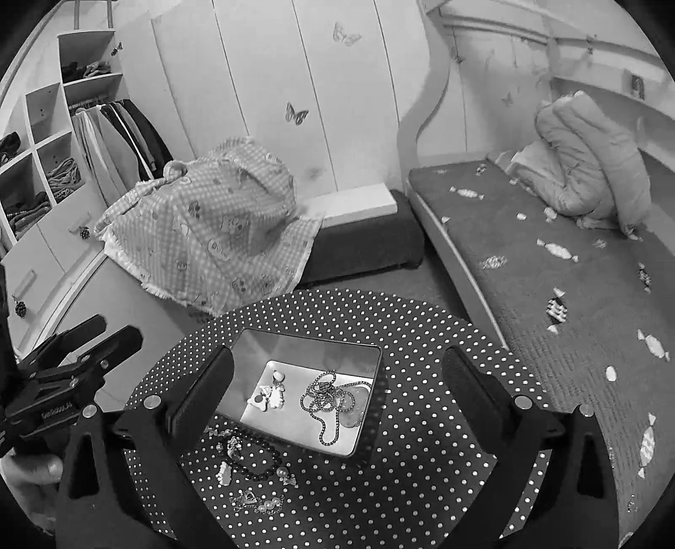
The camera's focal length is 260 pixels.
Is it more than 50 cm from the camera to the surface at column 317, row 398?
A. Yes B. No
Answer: B
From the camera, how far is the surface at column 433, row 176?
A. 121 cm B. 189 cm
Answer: A
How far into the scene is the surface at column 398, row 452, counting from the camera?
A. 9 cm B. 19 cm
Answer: B
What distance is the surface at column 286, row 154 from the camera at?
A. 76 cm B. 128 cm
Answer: B
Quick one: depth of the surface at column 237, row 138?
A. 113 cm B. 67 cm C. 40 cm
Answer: A
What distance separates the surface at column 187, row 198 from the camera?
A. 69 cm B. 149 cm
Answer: A
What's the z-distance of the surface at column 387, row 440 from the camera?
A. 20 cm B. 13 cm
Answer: A
